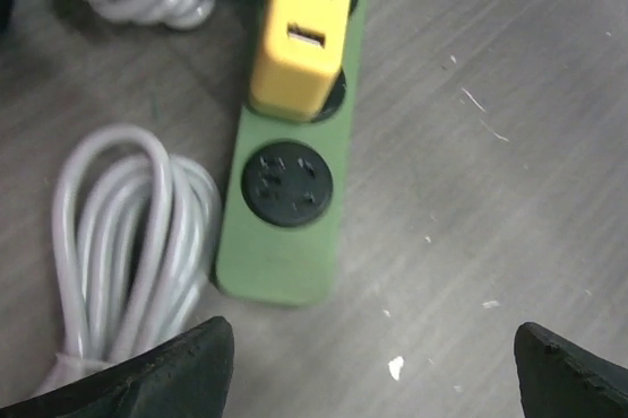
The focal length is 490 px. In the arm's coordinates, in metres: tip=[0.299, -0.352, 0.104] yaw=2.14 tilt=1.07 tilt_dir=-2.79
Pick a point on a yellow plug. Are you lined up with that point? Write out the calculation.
Yellow plug: pixel (306, 23)
Going straight down, the gripper lands at: (307, 338)
Gap right in the picture: about -0.024 m
Gap up in the picture: about 0.098 m
Picture right, in the arm's axes = (cos(yaw), sin(yaw)) = (cos(2.14), sin(2.14)) = (-0.539, 0.842)
Picture up, in the arm's axes = (-sin(yaw), cos(yaw)) = (-0.842, -0.539)
Move = gap right * picture right + gap up * picture up = -0.024 * (-0.539, 0.842) + 0.098 * (-0.842, -0.539) = (-0.070, -0.073) m
Target = tip + move = (0.299, -0.352) + (-0.070, -0.073) = (0.229, -0.425) m
Distance to move = sqrt((-0.070)^2 + (-0.073)^2) = 0.101 m
Lined up (within 0.02 m)? 0.101 >= 0.02, so no
